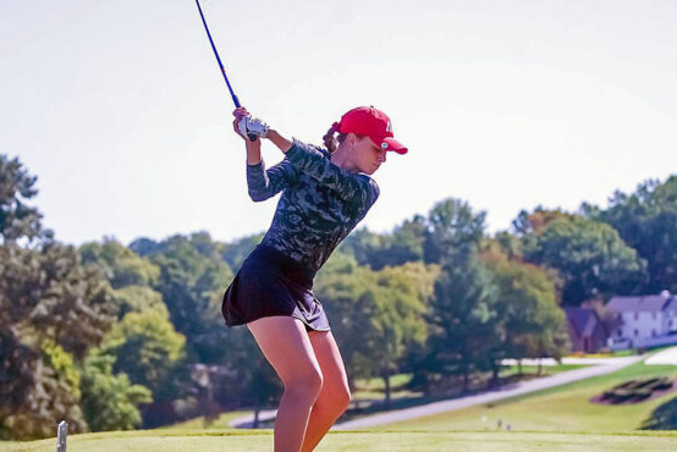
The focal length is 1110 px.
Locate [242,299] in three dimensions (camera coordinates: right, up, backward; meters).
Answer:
(-0.65, -0.50, -7.53)

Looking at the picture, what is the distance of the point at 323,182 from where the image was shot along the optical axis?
24.3 feet

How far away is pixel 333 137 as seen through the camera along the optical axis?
7.98 m

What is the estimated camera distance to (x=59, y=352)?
193 ft

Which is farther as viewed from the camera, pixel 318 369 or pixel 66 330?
pixel 66 330

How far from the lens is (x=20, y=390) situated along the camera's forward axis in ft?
158

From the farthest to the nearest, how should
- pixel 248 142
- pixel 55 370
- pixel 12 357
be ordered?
pixel 55 370, pixel 12 357, pixel 248 142

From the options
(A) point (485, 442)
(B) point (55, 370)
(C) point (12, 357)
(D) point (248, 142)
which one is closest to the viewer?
(D) point (248, 142)

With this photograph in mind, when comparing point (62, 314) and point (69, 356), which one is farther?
point (69, 356)

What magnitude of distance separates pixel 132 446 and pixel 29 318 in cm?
3819

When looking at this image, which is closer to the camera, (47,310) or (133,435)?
(133,435)

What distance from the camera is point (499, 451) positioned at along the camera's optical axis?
11.6m

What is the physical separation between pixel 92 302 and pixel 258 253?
148 ft

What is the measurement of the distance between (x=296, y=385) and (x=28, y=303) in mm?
43267

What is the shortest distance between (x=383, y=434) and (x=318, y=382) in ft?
22.7

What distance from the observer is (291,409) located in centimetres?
742

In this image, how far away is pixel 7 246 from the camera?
162ft

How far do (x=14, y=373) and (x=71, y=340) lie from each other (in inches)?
152

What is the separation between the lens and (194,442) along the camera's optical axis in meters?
12.6

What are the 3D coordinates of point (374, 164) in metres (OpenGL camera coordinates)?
(0.25, 0.44, -7.86)

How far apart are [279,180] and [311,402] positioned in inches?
59.6

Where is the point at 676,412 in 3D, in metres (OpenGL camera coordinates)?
(23.90, -13.18, -78.36)

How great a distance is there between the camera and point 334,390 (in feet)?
26.2
